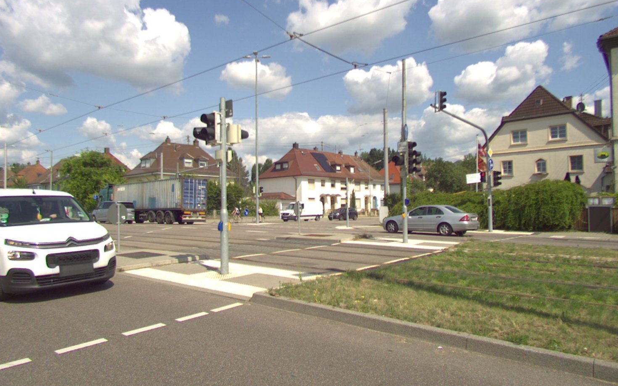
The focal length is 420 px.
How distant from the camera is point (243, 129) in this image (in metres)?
8.59

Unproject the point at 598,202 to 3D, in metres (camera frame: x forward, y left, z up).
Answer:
(21.54, -13.96, -0.46)

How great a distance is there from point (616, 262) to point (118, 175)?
6870 cm

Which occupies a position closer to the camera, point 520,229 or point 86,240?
point 86,240

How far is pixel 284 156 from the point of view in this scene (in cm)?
6894

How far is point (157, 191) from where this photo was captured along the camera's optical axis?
34691 millimetres

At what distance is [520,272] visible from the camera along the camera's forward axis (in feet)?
28.6

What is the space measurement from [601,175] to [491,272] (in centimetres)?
3826

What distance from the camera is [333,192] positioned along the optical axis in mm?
69131

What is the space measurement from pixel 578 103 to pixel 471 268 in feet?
145

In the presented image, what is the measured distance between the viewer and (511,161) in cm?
4453

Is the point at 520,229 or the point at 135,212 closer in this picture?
the point at 520,229

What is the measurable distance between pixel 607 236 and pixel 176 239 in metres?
18.8

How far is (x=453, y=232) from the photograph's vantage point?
62.8 ft

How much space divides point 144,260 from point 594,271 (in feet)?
31.6

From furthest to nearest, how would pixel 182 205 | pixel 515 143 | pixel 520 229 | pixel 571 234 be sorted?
1. pixel 515 143
2. pixel 182 205
3. pixel 520 229
4. pixel 571 234

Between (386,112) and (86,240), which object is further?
(386,112)

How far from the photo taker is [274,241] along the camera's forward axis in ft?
53.6

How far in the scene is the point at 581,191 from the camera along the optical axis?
2176 cm

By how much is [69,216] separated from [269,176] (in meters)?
60.0

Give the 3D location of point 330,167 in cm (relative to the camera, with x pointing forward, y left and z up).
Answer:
(7191, -358, 416)

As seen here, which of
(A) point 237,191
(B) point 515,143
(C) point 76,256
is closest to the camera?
(C) point 76,256

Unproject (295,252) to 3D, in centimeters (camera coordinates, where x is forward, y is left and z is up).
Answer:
(1229, 42, -168)
